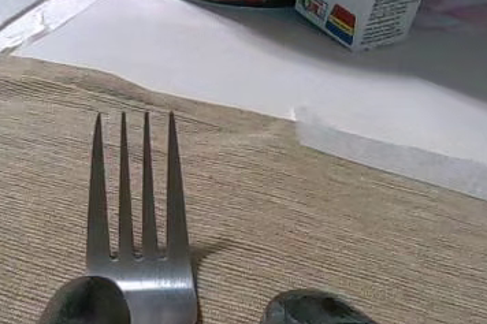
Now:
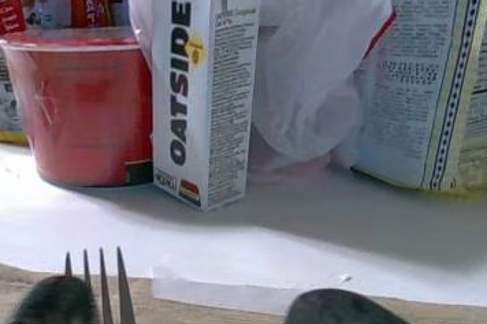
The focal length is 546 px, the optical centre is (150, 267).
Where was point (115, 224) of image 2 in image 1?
[245, 52]
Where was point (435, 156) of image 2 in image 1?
out of view
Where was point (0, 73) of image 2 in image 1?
out of view
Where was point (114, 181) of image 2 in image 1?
out of view
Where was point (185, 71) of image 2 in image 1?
out of view
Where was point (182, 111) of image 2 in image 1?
out of view
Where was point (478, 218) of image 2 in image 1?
out of view
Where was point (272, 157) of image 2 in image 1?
out of view
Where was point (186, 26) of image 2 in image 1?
out of view
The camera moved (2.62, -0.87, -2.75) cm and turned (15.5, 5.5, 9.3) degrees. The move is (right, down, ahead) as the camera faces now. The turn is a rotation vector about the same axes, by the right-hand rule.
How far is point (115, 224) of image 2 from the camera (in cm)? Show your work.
In image 1: (245, 52)
Lens distortion: small
Corrected for the turn = (245, 52) rotated by (-15.5, -5.5, -9.3) degrees = (165, 203)
Parallax in x = 165 − 115 = 50 px
Pixels from centre = 165 − 150 = 15 px
Depth = (focal length × move right − pixels from centre × move ahead) / parallax = (546 × 2.62 − 15 × (-2.75)) / 50 = (1430.52 − (-41.25)) / 50 = 1471.77 / 50 = 29.4 cm
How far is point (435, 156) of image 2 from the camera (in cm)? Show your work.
In image 1: out of view, so can't triangulate
Depth ≈ 28.6 cm
